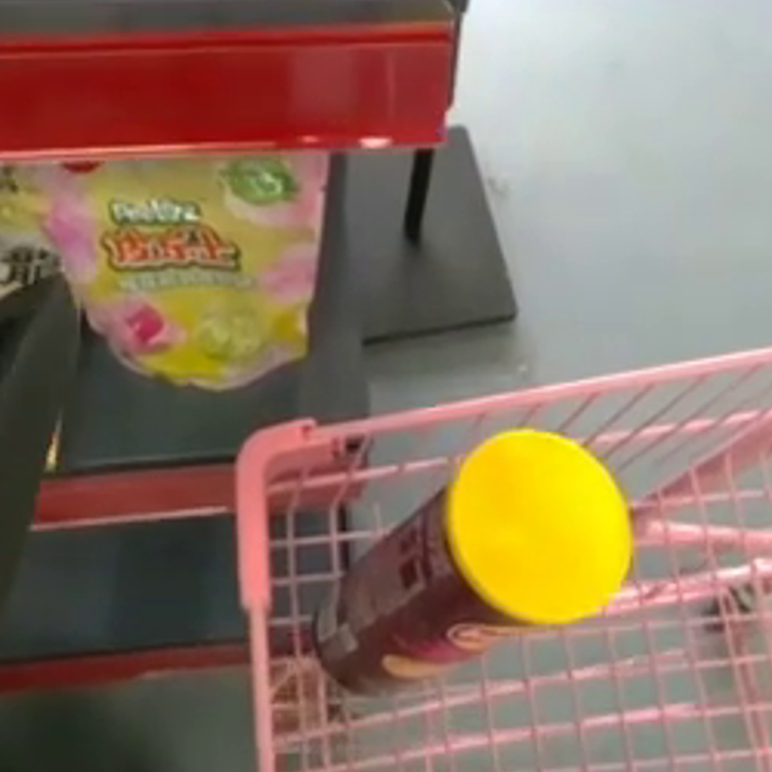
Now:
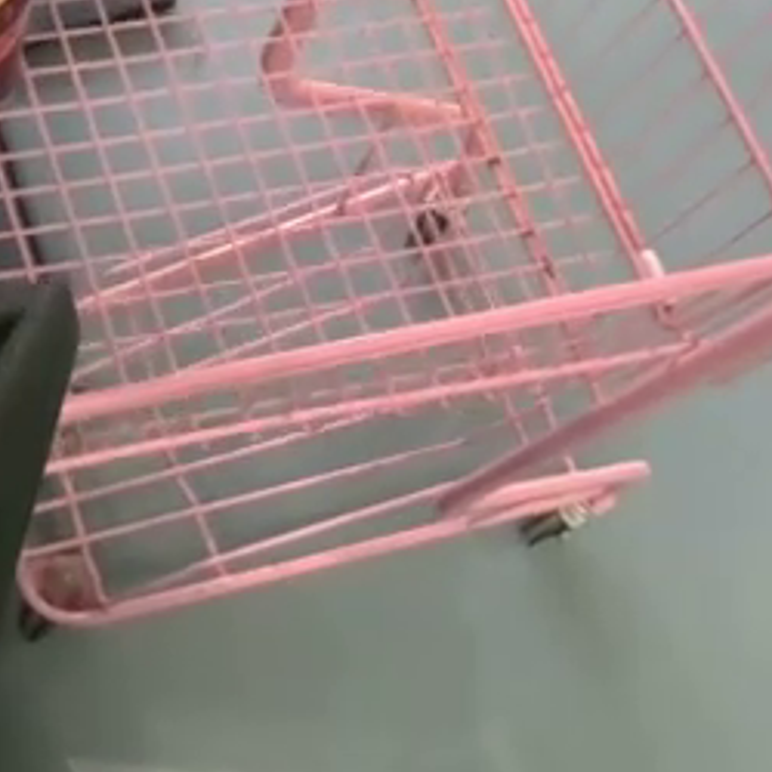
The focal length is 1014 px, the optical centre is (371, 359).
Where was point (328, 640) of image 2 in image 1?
out of view
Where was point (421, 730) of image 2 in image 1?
out of view
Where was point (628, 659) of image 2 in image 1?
out of view
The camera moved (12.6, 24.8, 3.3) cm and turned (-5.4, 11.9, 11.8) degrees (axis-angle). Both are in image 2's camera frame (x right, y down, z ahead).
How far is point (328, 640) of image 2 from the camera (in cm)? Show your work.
Match in image 1: out of view, so can't triangulate
Estimated depth ≈ 101.0 cm
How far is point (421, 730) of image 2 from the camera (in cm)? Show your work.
Match in image 1: out of view, so can't triangulate
Estimated depth ≈ 100.5 cm
